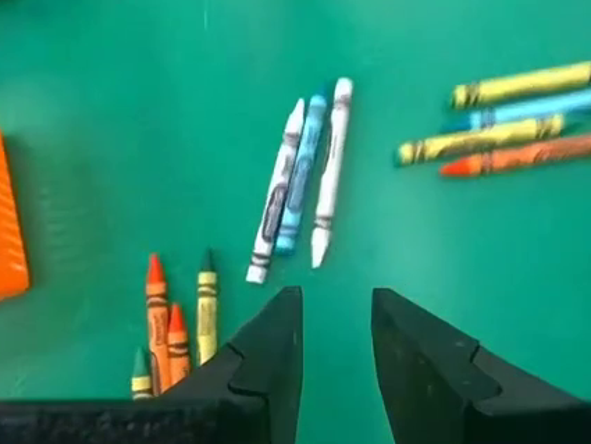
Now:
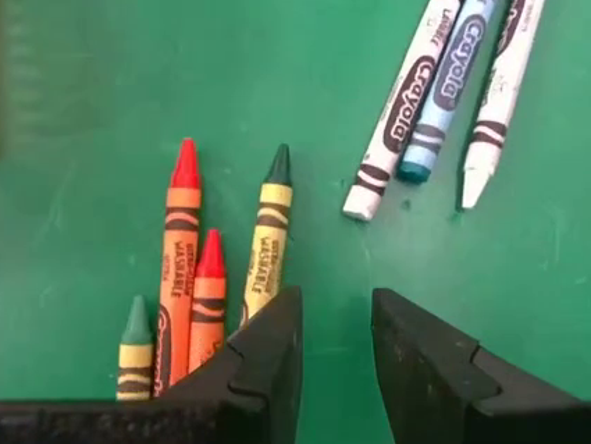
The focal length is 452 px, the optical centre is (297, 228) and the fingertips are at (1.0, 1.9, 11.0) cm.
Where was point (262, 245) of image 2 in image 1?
[202, 308]
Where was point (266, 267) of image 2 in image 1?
[206, 321]
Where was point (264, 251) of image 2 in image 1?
[204, 311]
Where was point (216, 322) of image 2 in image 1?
[184, 356]
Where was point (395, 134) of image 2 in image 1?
[268, 232]
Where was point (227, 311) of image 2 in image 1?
[189, 348]
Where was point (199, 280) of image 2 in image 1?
[170, 334]
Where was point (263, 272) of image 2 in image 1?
[205, 323]
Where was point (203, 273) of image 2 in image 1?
[172, 329]
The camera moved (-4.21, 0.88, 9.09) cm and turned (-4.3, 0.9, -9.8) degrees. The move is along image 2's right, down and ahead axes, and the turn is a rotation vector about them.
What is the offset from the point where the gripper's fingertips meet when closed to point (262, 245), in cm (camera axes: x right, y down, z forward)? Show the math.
In image 1: (202, 308)
Lens distortion: small
Corrected for the turn = (202, 308) rotated by (4.3, -0.9, 9.8) degrees = (186, 256)
Disparity in x = 186 - 262 = -76 px
Pixels from centre = 186 - 297 = -111 px
Depth = (focal length · move right - pixels from centre · move ahead) / disparity = (452 · (-4.21) - (-111) · 9.09) / (-76) = (-1902.92 - (-1008.99)) / (-76) = -893.93 / (-76) = 11.8 cm
Right of the camera = (x - centre x) · depth / focal length = (262 - 297) · 11.8 / 452 = -0.9 cm
Down from the camera = (y - centre y) · depth / focal length = (245 - 228) · 11.8 / 452 = 0.4 cm
Offset = (right, down, depth) - fingertips = (-0.9, 0.4, 11.8) - (1.0, 1.9, 11.0) = (-1.9, -1.5, 0.8) cm
Between the fingers? maybe
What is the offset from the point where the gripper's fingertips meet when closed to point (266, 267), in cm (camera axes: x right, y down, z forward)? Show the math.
In image 1: (206, 321)
Lens distortion: small
Corrected for the turn = (206, 321) rotated by (4.3, -0.9, 9.8) degrees = (188, 269)
Disparity in x = 188 - 266 = -78 px
Pixels from centre = 188 - 297 = -109 px
Depth = (focal length · move right - pixels from centre · move ahead) / disparity = (452 · (-4.21) - (-109) · 9.09) / (-78) = (-1902.92 - (-990.81)) / (-78) = -912.11 / (-78) = 11.7 cm
Right of the camera = (x - centre x) · depth / focal length = (266 - 297) · 11.7 / 452 = -0.8 cm
Down from the camera = (y - centre y) · depth / focal length = (267 - 228) · 11.7 / 452 = 1.0 cm
Offset = (right, down, depth) - fingertips = (-0.8, 1.0, 11.7) - (1.0, 1.9, 11.0) = (-1.8, -0.9, 0.7) cm
Between the fingers? maybe
